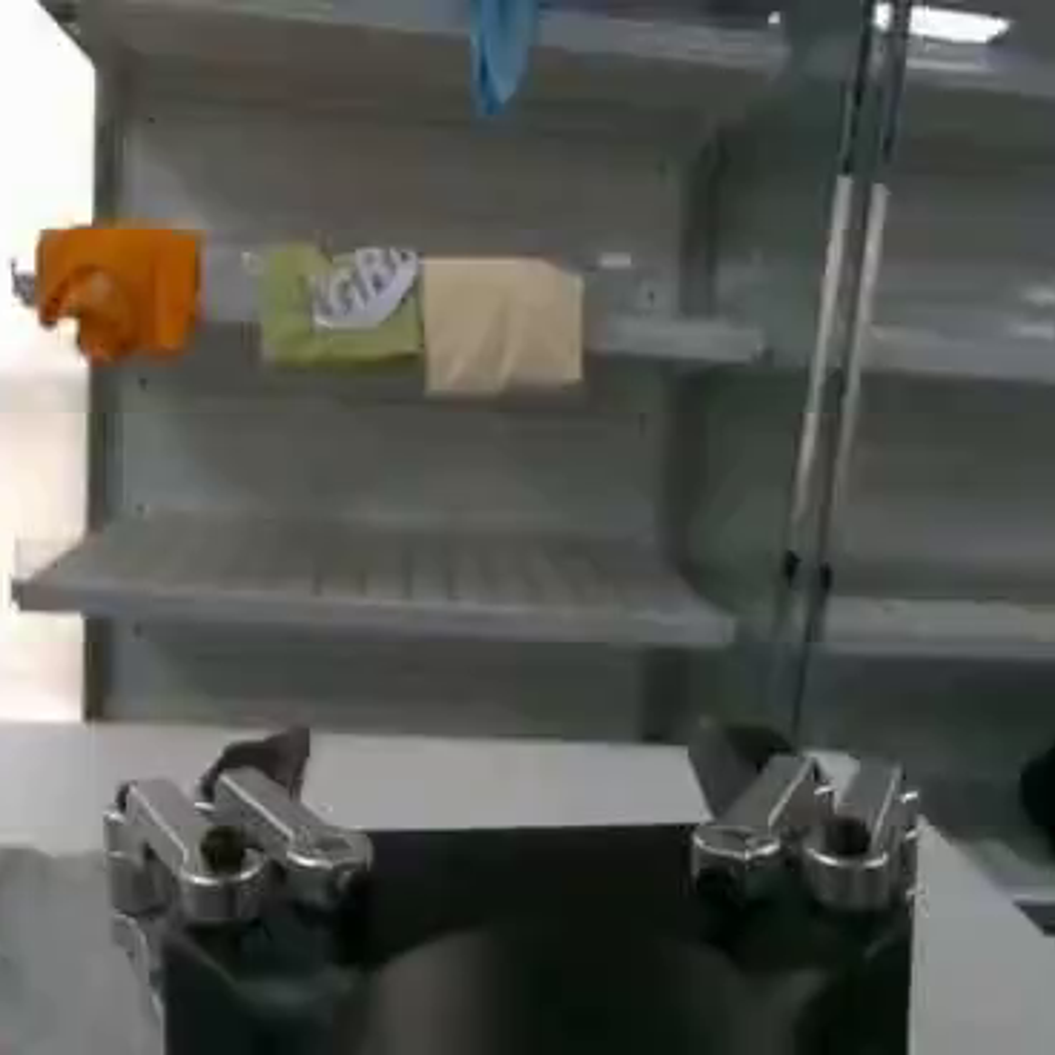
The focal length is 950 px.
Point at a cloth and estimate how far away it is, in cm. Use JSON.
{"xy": [500, 305], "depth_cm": 112.4}
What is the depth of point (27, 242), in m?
1.623
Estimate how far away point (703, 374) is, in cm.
146.2
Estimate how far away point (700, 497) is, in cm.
147.7
